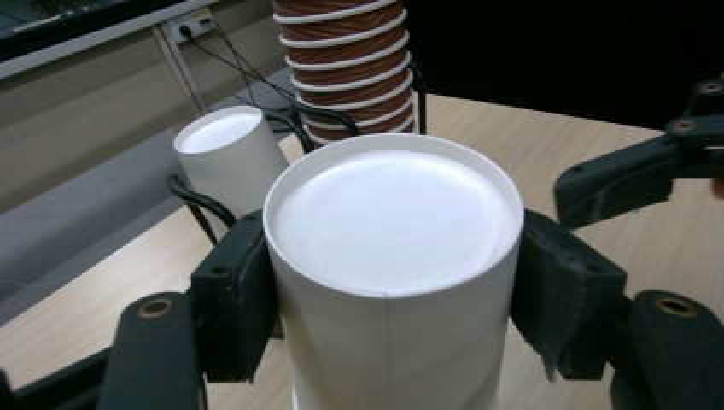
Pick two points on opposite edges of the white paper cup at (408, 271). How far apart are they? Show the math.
Physical size ≈ 4.9 cm
Opposite edges: (275, 271), (514, 271)
Apparent size = 514 − 275 = 239 px
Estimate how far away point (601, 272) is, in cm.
6.7
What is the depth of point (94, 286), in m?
0.355
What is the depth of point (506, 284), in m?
0.075
